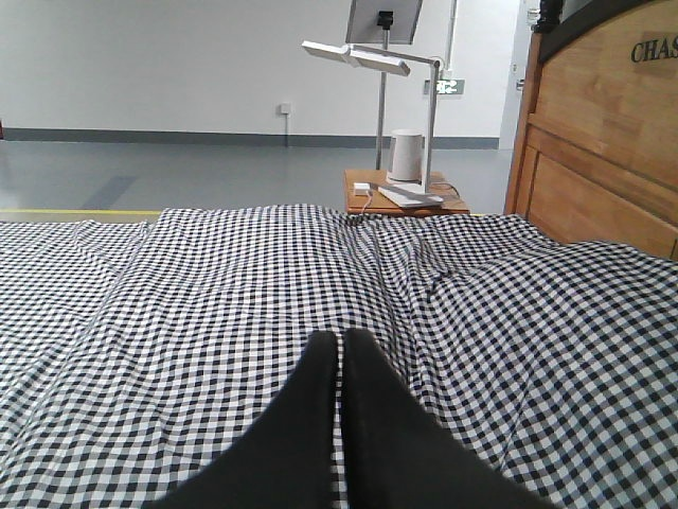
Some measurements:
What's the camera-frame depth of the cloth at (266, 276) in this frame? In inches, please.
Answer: 40.3
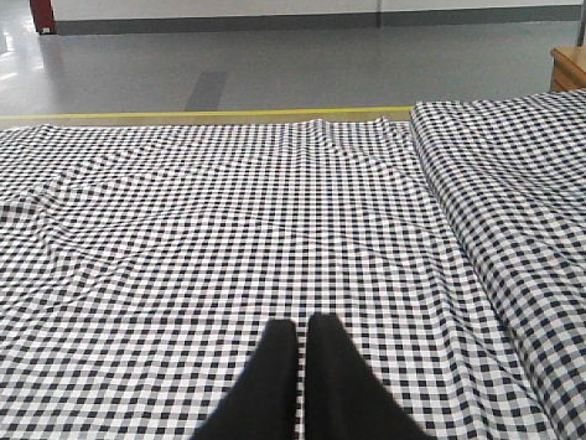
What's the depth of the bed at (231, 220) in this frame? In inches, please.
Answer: 42.3
